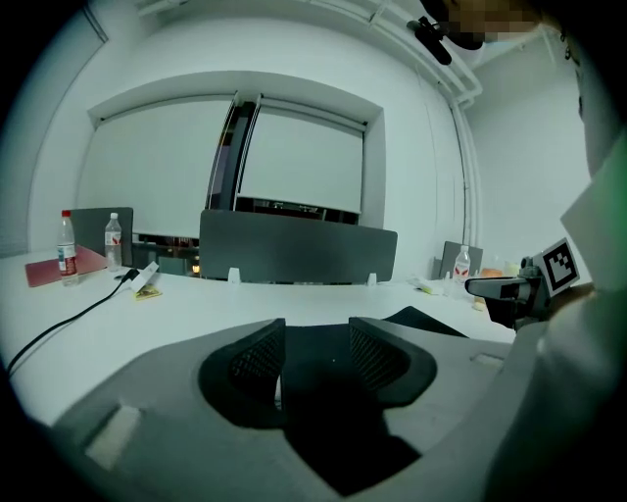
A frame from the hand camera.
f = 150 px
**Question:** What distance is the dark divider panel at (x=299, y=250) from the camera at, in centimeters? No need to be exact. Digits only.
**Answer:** 52

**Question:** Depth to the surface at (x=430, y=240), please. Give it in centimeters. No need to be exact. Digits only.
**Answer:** 83

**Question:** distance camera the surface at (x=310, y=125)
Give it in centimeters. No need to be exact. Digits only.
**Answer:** 73

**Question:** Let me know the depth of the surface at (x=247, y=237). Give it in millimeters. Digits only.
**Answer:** 469

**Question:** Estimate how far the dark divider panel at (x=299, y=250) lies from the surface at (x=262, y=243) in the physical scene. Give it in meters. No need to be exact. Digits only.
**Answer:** 0.13

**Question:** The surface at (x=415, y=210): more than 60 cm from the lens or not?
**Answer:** Yep

